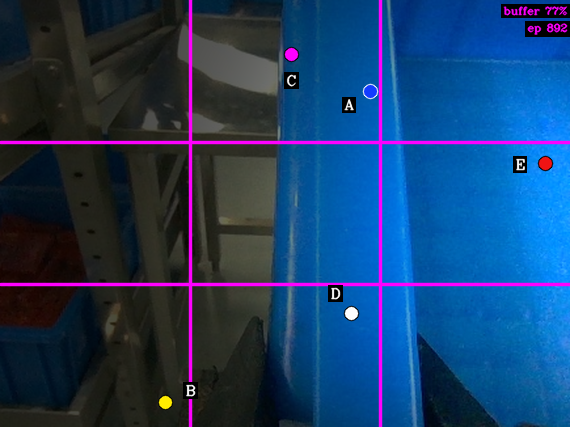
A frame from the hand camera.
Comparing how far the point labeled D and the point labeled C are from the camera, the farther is the point labeled C.
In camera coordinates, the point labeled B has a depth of 113.8 cm.
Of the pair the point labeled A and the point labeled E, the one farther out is the point labeled E.
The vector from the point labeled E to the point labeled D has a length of 23.7 cm.
